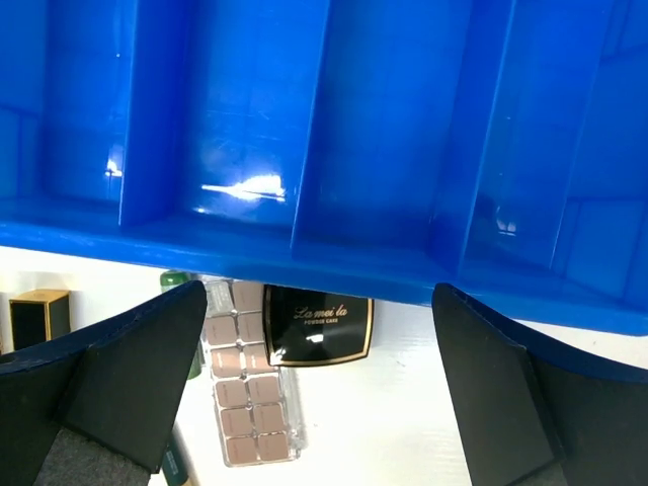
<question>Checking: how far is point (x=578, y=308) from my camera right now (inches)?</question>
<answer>6.9</answer>
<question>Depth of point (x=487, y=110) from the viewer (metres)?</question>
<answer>0.186</answer>
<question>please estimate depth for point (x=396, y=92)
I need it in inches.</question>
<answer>9.2</answer>
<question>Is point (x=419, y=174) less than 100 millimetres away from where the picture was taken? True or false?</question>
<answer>False.</answer>
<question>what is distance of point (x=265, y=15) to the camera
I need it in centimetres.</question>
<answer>22.5</answer>
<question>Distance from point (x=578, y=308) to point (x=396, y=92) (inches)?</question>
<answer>5.9</answer>
